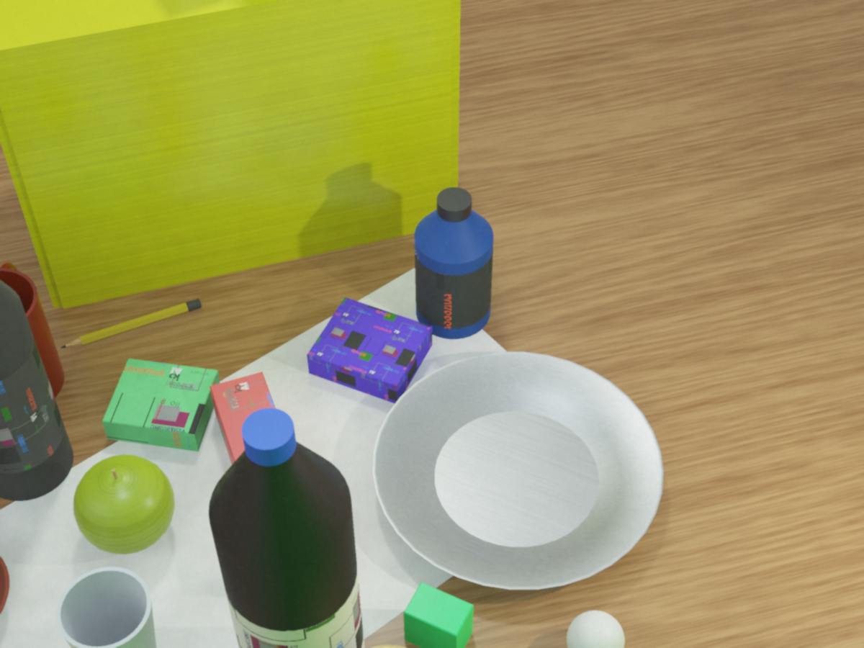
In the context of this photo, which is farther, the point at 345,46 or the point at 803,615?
the point at 345,46

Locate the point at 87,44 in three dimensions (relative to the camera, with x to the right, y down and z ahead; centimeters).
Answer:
(-27.0, -21.9, 105.1)

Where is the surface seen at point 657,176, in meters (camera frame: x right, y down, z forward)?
(0.230, -0.150, 1.365)

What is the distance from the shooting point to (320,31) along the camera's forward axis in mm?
1107

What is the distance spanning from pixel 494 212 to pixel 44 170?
439 mm

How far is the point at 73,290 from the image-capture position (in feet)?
4.054

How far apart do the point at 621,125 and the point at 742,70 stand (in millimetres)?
170

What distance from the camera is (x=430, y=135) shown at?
122.5 centimetres

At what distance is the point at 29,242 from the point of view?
130.7 centimetres

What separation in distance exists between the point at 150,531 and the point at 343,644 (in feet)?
0.710

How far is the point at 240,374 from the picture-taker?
3.925 ft

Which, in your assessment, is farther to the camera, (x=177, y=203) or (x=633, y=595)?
(x=177, y=203)

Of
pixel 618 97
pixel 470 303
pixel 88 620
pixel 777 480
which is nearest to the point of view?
pixel 88 620

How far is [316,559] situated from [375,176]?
51.9 centimetres

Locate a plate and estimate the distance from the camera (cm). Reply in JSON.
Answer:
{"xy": [518, 470], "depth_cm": 112.1}

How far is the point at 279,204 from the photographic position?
1.233 m

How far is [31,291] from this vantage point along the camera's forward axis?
1.136 metres

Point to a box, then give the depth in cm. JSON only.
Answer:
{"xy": [161, 405], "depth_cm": 114.0}

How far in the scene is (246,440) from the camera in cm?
76.2
